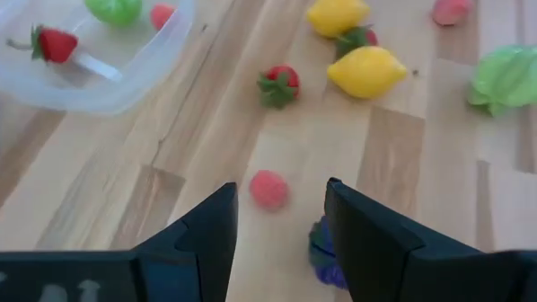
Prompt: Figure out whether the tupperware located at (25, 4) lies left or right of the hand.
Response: Left.

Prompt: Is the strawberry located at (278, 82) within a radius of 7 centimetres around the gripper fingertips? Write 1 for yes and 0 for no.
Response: 0

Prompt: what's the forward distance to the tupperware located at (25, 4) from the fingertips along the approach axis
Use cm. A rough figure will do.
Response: 21 centimetres.

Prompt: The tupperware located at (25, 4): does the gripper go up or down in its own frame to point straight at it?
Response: Up.

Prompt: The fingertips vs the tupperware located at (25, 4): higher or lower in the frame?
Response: Lower.

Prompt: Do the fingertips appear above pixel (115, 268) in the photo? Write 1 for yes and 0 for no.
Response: 1.

